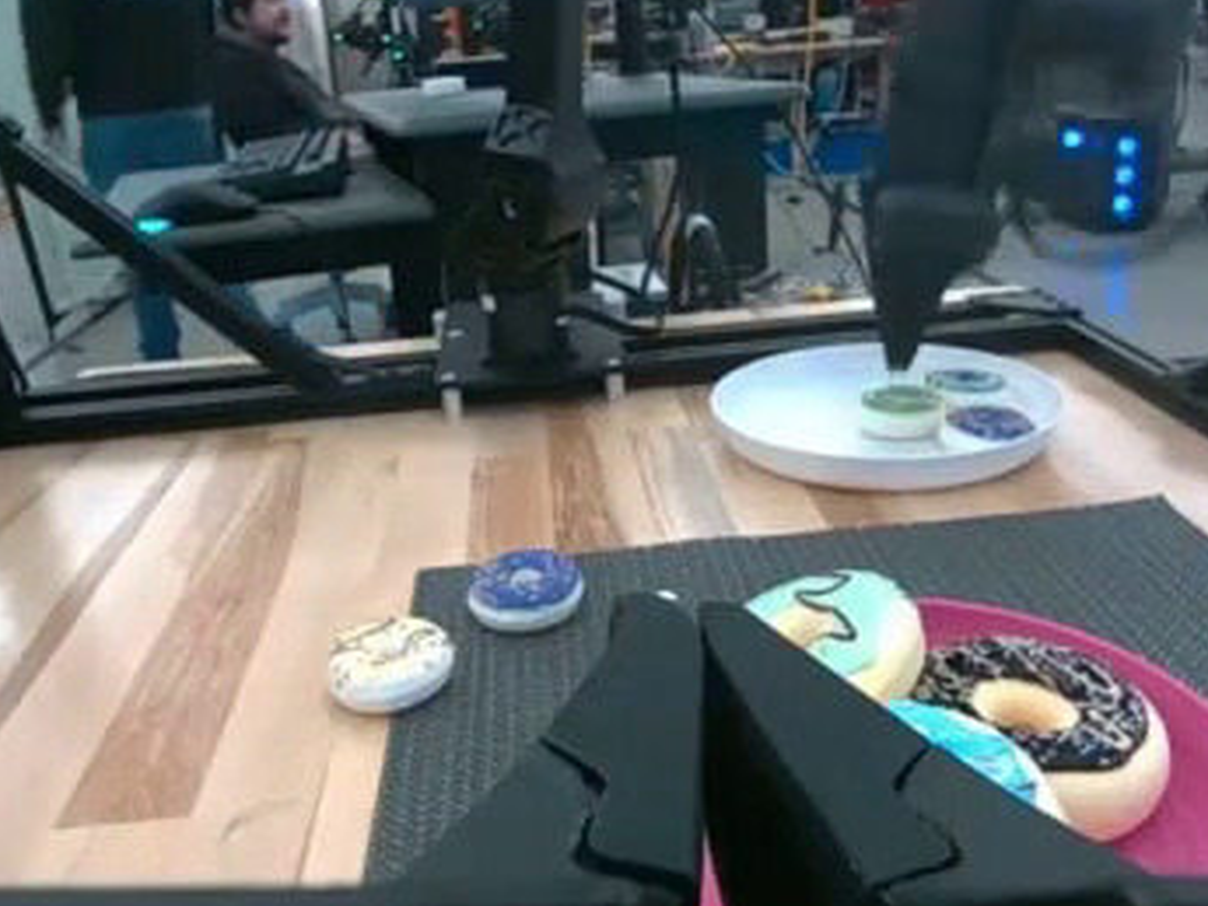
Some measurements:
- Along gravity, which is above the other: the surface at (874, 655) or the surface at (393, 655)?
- The surface at (874, 655).
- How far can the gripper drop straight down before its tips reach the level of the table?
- Roughly 7.4 inches.
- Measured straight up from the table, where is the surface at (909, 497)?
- Roughly 0.0 inches.
